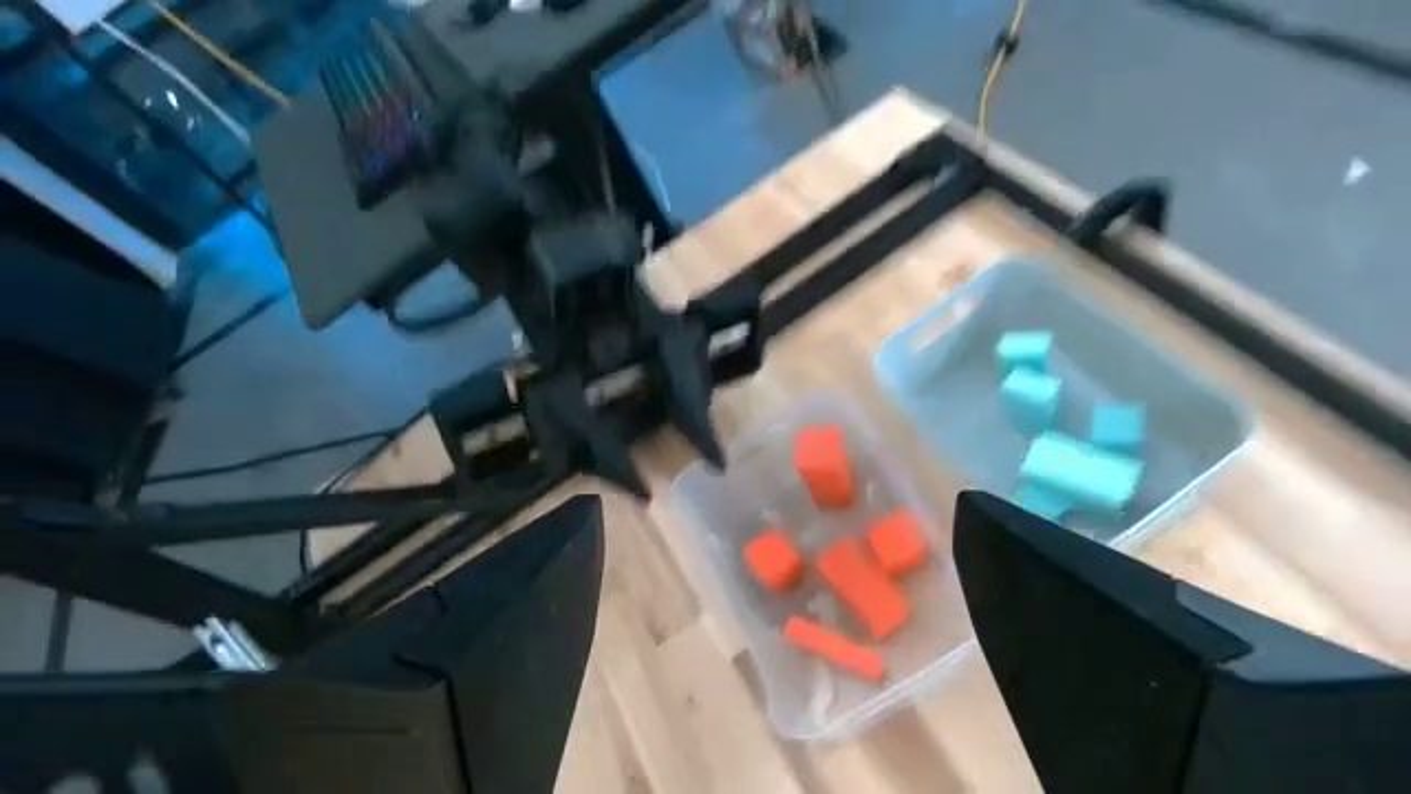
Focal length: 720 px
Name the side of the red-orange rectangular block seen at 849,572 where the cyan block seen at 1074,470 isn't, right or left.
Left.
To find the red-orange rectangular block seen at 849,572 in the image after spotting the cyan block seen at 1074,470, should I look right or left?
Left.
